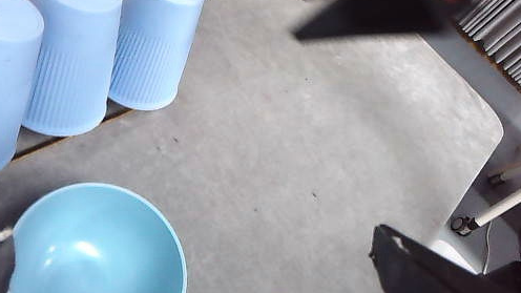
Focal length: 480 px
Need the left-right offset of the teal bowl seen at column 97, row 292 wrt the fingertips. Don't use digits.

left seven centimetres

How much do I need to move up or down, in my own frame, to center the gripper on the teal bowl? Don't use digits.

down sixteen centimetres

